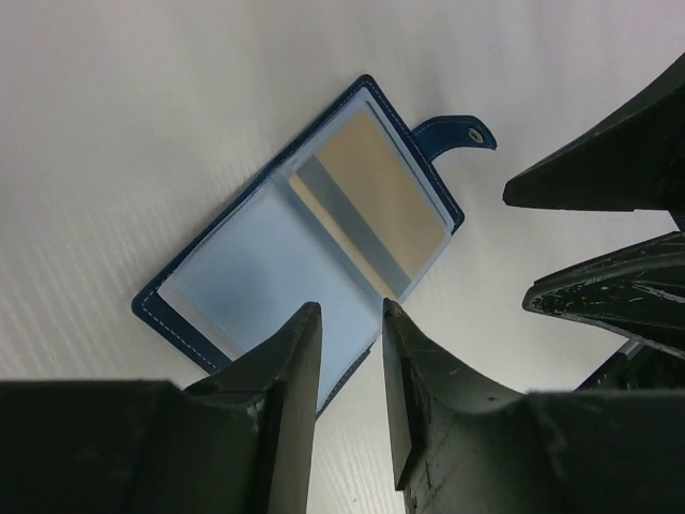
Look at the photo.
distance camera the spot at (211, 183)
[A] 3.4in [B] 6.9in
B
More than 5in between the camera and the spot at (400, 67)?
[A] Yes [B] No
A
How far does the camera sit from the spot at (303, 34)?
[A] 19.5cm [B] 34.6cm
A
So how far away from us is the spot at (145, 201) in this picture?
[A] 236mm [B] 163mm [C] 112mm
B
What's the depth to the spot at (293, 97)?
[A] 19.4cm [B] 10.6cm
A
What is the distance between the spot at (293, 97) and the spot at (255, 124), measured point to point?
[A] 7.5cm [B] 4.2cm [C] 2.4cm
C
